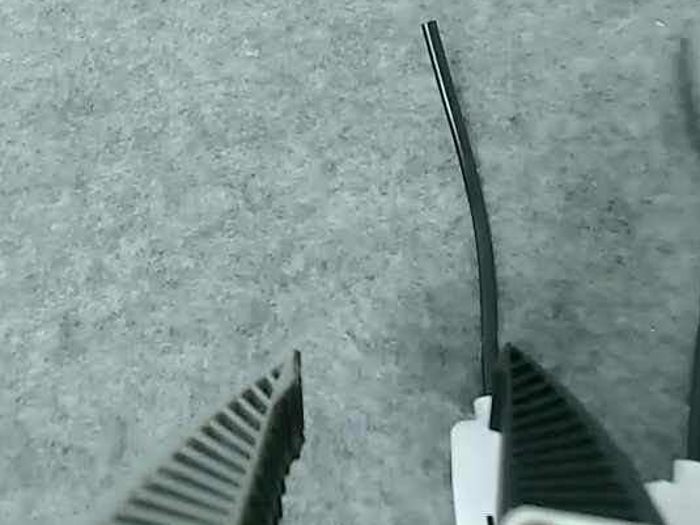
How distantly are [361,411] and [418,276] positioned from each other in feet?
0.163

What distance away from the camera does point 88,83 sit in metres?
0.263

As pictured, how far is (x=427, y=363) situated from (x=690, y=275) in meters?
0.089

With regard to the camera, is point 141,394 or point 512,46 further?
point 512,46

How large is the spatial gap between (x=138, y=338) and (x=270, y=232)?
0.200ft

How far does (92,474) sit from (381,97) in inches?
6.76

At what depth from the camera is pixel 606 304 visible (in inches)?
7.45

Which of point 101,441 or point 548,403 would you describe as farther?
point 101,441

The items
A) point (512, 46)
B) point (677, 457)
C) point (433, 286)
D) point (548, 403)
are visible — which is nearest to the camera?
point (548, 403)

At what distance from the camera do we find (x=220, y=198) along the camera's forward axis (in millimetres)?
230

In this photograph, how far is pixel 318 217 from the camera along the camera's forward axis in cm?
21.9

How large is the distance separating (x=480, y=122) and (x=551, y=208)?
43 millimetres

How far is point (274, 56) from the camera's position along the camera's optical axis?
249 mm

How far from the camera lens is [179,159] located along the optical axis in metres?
0.240

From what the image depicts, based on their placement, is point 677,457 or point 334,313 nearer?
point 677,457

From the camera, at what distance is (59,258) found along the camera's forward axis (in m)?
0.234

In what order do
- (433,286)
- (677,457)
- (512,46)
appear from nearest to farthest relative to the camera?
(677,457), (433,286), (512,46)

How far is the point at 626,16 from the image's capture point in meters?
0.226

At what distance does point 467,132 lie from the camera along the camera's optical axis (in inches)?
8.68

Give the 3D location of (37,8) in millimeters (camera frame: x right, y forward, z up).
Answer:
(-148, 285, 120)

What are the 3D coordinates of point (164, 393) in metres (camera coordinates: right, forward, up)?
(-0.065, 0.207, -0.046)

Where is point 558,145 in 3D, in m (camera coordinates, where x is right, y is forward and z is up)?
(0.075, 0.212, 0.042)

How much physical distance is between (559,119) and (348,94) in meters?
0.081
